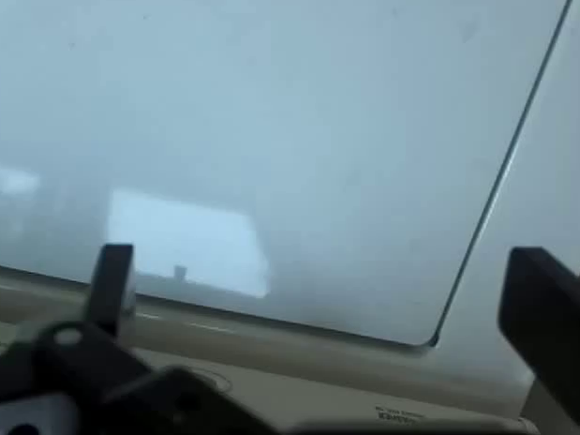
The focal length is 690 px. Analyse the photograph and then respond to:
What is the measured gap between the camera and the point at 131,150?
424mm

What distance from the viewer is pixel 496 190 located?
48.4cm

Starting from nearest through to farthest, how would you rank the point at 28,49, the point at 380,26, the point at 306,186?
the point at 28,49, the point at 380,26, the point at 306,186

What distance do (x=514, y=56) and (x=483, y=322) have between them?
0.616 feet

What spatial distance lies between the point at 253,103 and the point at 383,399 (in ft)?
0.73

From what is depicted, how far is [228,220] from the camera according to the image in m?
0.46

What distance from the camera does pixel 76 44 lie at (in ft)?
1.29

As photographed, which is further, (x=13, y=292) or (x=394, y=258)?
(x=394, y=258)

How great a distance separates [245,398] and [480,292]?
0.18 metres

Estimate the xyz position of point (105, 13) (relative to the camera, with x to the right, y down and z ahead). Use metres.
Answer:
(-0.108, -0.120, 0.391)

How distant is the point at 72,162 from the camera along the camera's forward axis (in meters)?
0.42

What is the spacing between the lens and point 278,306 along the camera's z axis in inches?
19.25

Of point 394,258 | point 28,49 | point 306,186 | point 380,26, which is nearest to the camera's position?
point 28,49

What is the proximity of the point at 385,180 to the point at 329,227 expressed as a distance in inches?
1.88

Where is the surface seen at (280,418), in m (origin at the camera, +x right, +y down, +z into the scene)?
(-0.007, 0.129, 0.450)

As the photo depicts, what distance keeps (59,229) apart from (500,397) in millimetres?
349

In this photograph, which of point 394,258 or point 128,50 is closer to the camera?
point 128,50

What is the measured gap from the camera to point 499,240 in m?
0.50

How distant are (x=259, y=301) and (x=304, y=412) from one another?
0.258ft

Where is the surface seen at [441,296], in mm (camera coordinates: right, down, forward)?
(105, 55, 508)

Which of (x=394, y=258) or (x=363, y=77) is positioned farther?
(x=394, y=258)

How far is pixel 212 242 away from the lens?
45.9 centimetres

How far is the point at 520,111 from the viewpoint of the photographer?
46.7 centimetres
